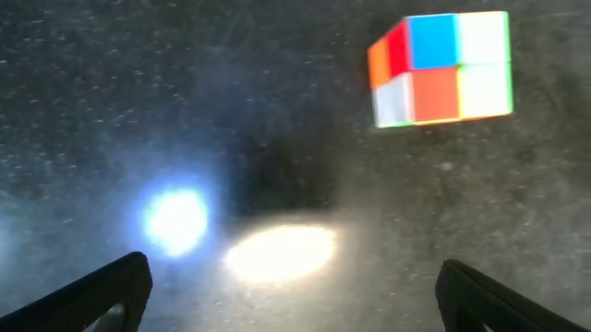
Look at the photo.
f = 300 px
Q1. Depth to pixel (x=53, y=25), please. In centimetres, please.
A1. 17.1cm

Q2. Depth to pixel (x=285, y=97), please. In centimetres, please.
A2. 18.5cm

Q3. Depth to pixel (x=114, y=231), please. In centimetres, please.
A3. 18.2cm

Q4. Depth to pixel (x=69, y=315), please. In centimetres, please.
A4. 6.3cm

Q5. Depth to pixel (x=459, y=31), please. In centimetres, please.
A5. 14.0cm

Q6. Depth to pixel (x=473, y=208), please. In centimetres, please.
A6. 20.0cm

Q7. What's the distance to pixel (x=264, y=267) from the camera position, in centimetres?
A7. 19.2cm

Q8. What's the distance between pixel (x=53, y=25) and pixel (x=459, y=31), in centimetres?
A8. 21.7cm

